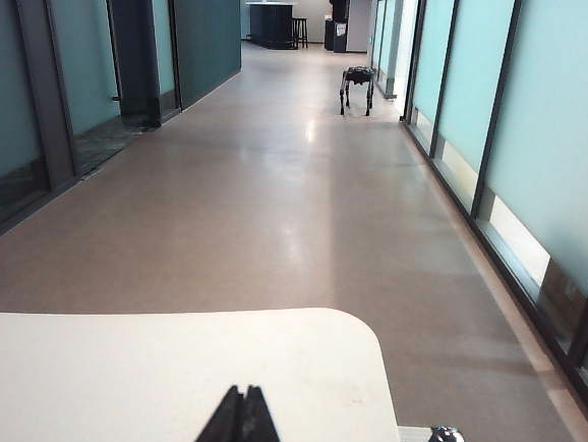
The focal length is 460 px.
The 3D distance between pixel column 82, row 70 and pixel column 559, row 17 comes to 2647 mm.
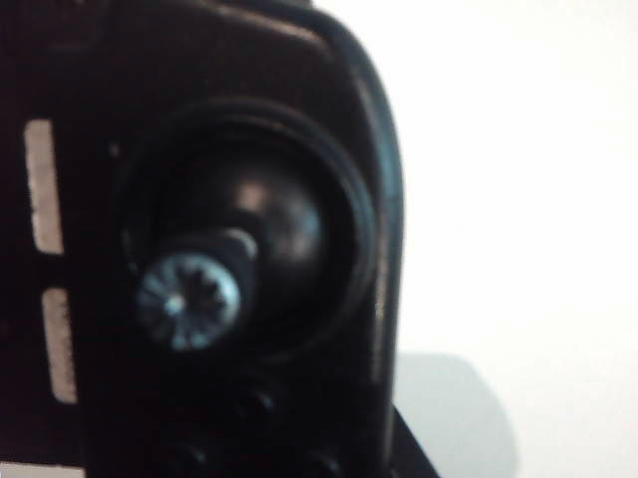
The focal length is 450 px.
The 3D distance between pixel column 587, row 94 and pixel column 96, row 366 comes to 97 mm.
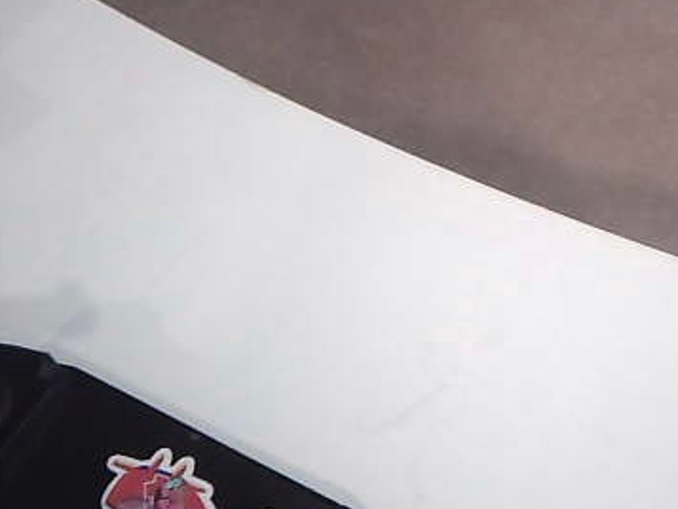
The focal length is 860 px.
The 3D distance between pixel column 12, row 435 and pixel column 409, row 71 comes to 1265 mm.
